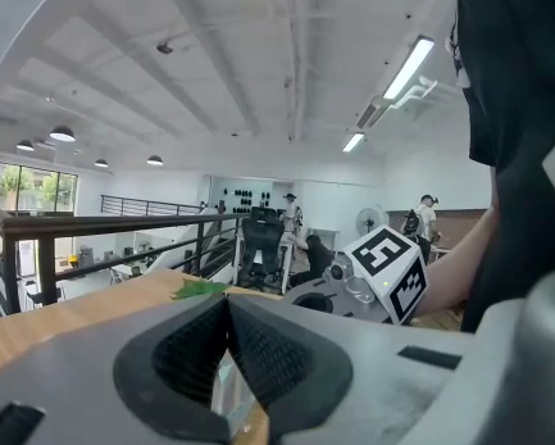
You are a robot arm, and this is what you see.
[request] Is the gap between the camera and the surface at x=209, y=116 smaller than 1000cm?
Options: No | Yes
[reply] Yes
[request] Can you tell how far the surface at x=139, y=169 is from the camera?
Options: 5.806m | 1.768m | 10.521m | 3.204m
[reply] 5.806m
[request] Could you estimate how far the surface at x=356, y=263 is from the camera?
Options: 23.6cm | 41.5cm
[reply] 23.6cm
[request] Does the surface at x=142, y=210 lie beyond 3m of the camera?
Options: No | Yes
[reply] Yes
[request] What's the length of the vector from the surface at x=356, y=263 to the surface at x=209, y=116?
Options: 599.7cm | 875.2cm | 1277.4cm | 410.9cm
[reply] 599.7cm
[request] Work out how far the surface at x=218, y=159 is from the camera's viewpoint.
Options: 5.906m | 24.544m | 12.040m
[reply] 5.906m
